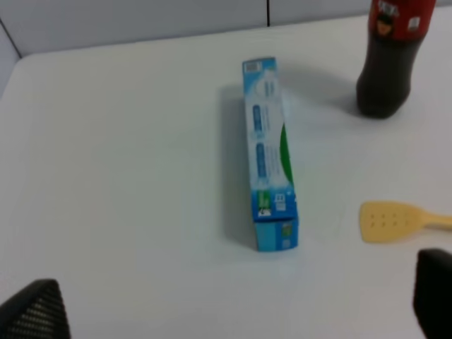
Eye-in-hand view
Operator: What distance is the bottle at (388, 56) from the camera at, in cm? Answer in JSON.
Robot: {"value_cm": 47.4}
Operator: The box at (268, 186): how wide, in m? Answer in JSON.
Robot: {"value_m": 0.042}
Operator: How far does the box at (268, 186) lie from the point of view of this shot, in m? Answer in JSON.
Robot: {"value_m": 0.419}
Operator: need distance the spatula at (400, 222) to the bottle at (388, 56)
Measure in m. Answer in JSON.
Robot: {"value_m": 0.179}
